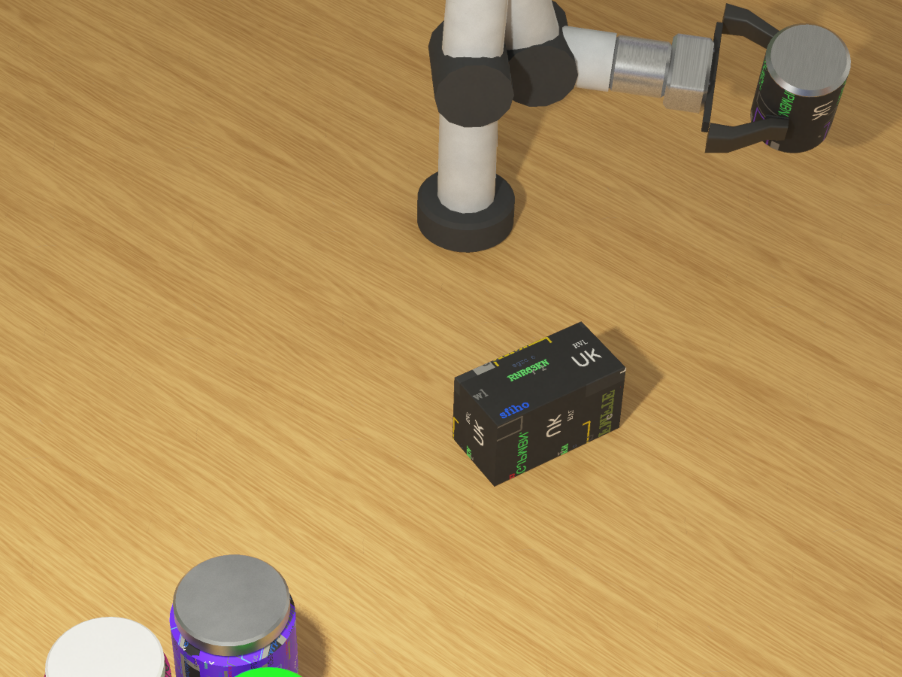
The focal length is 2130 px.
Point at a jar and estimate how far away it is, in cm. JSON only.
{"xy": [232, 619], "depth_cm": 147.8}
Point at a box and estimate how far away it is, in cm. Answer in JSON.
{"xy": [537, 402], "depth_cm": 171.6}
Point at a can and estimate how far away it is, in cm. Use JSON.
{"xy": [802, 84], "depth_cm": 183.8}
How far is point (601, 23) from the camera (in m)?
2.21
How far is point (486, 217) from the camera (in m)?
1.93
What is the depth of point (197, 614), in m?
1.48
